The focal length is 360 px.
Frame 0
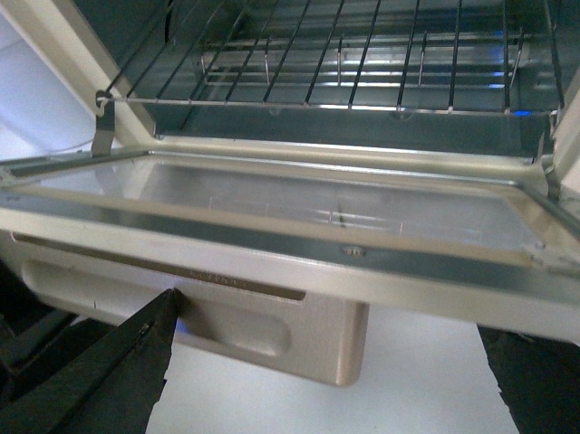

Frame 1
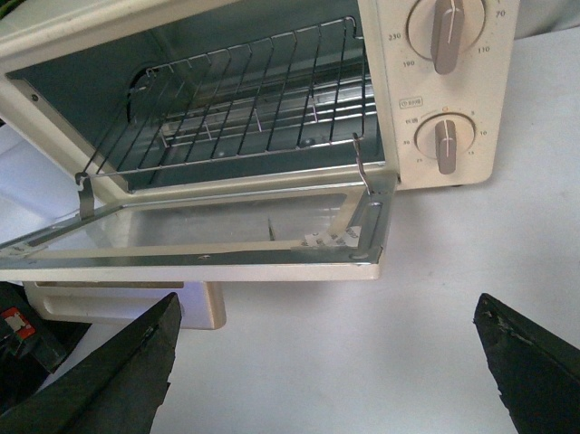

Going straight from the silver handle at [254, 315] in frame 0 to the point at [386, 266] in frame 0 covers 3.8 cm.
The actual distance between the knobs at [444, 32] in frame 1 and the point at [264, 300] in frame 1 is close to 21.9 cm.
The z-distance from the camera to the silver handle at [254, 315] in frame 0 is 9.2 cm.
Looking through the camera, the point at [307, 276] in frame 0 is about 7.5 cm away.
